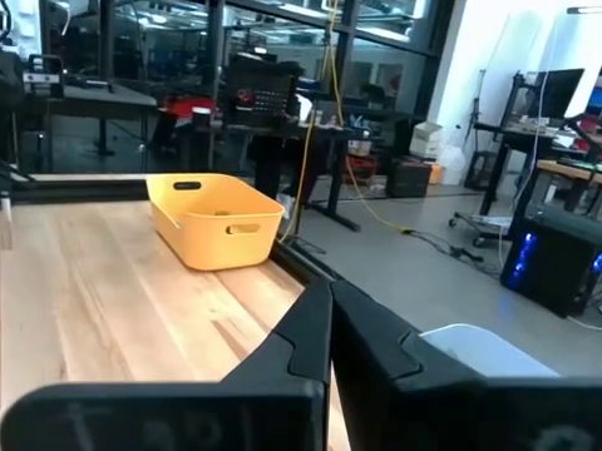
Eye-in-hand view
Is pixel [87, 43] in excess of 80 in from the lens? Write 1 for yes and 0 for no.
0
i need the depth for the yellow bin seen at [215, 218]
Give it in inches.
It's 18.9 in away.
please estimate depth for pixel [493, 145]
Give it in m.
I'd estimate 5.956 m.
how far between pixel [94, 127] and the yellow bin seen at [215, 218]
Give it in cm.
approx 393.2 cm
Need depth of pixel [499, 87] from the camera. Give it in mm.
I'd say 5470 mm.
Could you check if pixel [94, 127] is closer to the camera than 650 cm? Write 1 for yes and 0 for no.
1
